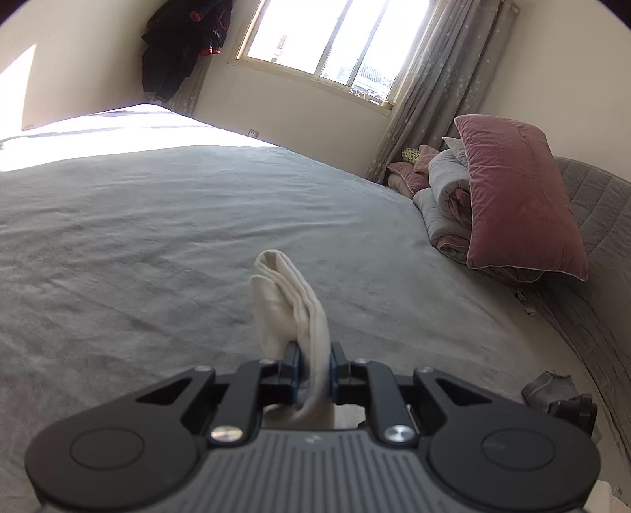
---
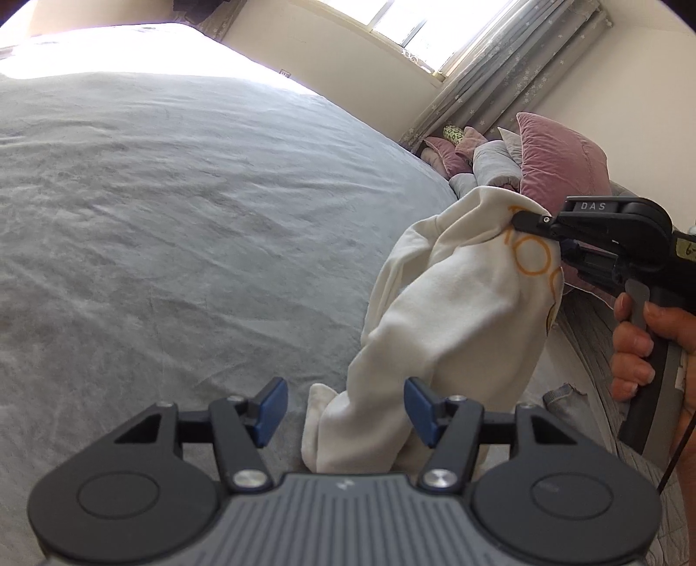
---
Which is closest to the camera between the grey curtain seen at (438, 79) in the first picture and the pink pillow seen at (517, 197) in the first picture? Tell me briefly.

The pink pillow, it seems.

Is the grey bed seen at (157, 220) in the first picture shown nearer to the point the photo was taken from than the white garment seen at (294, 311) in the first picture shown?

No.

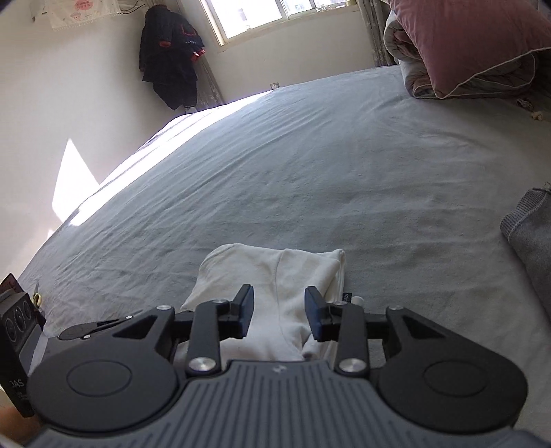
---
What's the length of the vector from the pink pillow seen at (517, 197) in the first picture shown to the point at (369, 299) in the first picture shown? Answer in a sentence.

It's about 0.579 metres.

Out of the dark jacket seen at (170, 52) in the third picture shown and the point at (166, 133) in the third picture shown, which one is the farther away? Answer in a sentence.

The farther one is the dark jacket seen at (170, 52) in the third picture shown.

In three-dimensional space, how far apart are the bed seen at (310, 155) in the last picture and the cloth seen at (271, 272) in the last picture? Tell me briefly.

approx 0.347 metres

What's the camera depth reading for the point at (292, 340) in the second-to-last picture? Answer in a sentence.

It's about 0.285 metres away.

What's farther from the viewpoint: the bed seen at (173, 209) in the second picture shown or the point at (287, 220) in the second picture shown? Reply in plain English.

The point at (287, 220) in the second picture shown, by depth.

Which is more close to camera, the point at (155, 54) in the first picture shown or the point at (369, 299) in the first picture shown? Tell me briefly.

Closer: the point at (369, 299) in the first picture shown

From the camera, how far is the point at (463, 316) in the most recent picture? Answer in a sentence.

I'd estimate 0.181 metres.

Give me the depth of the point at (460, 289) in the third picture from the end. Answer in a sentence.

It's roughly 0.685 metres from the lens.

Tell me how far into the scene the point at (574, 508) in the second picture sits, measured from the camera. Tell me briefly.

About 0.042 metres.

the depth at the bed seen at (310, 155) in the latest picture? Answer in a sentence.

I'd estimate 0.509 metres.

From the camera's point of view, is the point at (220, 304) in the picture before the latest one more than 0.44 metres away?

No.

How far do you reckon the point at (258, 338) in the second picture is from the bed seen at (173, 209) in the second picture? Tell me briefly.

Around 0.172 metres.

